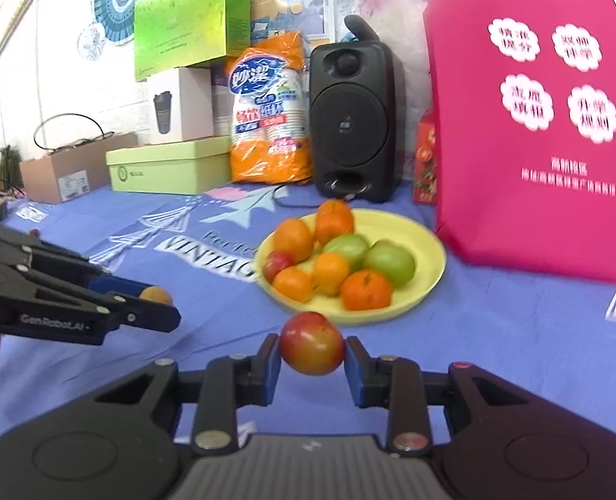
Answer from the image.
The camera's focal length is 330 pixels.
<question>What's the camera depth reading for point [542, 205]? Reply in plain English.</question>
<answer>28.4 cm from the camera.</answer>
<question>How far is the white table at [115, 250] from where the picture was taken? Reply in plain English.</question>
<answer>I can't tell, because I don't see any white table.</answer>
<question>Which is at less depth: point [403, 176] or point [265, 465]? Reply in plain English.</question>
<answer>It's point [265, 465].</answer>
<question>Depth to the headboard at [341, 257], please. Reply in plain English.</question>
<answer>I'd need a view that shows the headboard, and this one doesn't.</answer>
